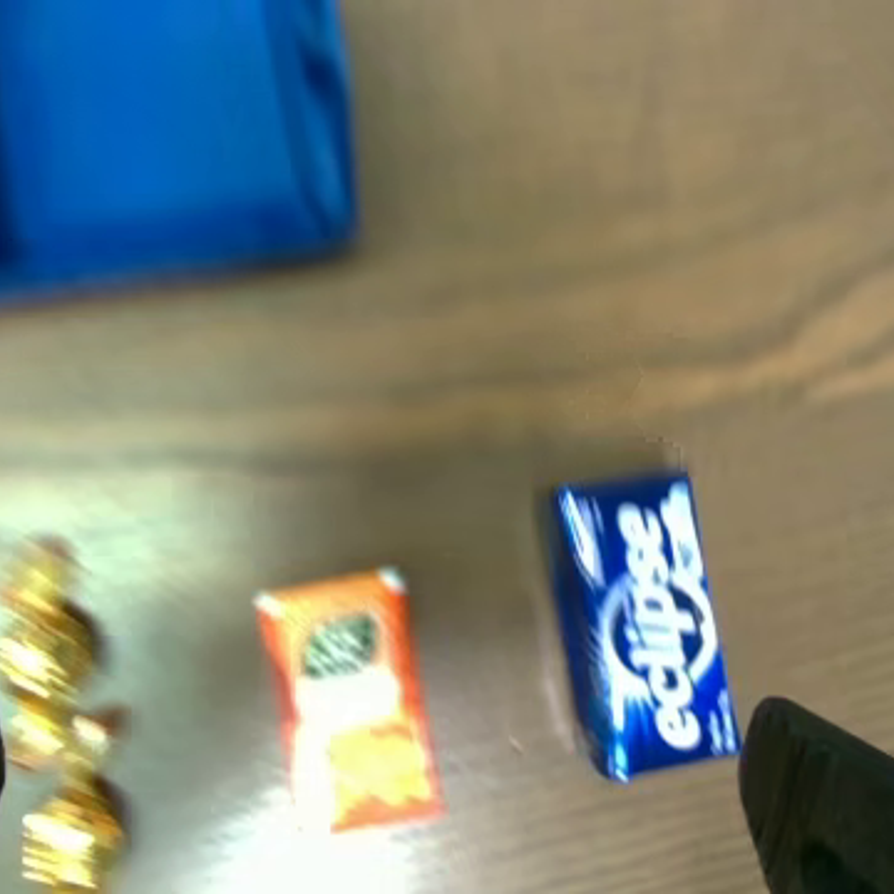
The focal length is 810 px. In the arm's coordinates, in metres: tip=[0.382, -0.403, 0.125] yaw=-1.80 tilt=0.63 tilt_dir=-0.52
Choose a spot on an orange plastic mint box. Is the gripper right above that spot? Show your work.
Orange plastic mint box: pixel (334, 622)
Going straight down, the gripper lands at: (290, 641)
Offset right in the picture ≈ 0.011 m
Offset up in the picture ≈ 0.006 m
Picture right, in the arm's axes = (cos(yaw), sin(yaw)) = (cos(-1.80), sin(-1.80)) = (-0.227, -0.974)
Picture up, in the arm's axes = (-sin(yaw), cos(yaw)) = (0.974, -0.227)
Move = offset right × picture right + offset up × picture up = 0.011 × (-0.227, -0.974) + 0.006 × (0.974, -0.227) = (0.003, -0.012) m
New position = tip + move = (0.382, -0.403) + (0.003, -0.012) = (0.385, -0.415) m
Distance to move = √(0.003² + (-0.012)²) = 0.012 m
Lined up (within 0.02 m)? 0.012 < 0.02, so yes
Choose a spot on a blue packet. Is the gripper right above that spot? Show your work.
Blue packet: pixel (649, 681)
Going straight down, the gripper lands at: (290, 641)
Offset right in the picture ≈ 0.094 m
Offset up in the picture ≈ -0.009 m
Picture right, in the arm's axes = (cos(yaw), sin(yaw)) = (cos(-1.80), sin(-1.80)) = (-0.227, -0.974)
Picture up, in the arm's axes = (-sin(yaw), cos(yaw)) = (0.974, -0.227)
Move = offset right × picture right + offset up × picture up = 0.094 × (-0.227, -0.974) + (-0.009) × (0.974, -0.227) = (-0.030, -0.090) m
New position = tip + move = (0.382, -0.403) + (-0.030, -0.090) = (0.352, -0.493) m
Distance to move = √((-0.030)² + (-0.090)²) = 0.095 m
Lined up (within 0.02 m)? 0.095 ≥ 0.02, so no
